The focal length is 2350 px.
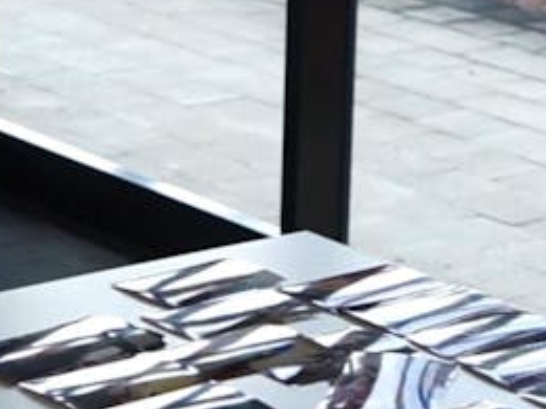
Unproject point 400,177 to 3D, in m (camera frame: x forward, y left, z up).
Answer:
(4.54, -0.24, 0.05)

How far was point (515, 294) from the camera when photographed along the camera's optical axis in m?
4.31

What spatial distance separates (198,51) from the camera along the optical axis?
492 cm

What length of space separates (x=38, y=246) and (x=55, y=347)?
8.20 feet

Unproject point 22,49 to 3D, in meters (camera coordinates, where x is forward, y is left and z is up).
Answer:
(5.41, 0.58, 0.36)

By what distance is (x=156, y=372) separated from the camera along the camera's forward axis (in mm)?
2452

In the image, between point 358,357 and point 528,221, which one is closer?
point 358,357

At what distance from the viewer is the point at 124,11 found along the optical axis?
199 inches

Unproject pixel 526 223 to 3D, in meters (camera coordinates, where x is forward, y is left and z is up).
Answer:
(4.36, -0.46, -0.03)

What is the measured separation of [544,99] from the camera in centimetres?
433

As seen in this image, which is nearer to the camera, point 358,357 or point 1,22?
point 358,357

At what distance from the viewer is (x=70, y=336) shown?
255cm

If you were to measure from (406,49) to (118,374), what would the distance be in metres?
2.12

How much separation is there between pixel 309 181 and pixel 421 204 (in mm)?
226

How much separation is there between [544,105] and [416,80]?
0.28 metres

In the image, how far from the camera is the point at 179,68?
4.97m

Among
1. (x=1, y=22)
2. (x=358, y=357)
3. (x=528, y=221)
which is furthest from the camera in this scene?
(x=1, y=22)

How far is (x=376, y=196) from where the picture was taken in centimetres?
457

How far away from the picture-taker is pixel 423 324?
2.63 m

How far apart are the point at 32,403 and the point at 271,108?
2.43m

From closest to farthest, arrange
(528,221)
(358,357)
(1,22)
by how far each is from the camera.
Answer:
(358,357) < (528,221) < (1,22)

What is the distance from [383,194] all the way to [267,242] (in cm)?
162

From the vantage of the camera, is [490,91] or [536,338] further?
[490,91]
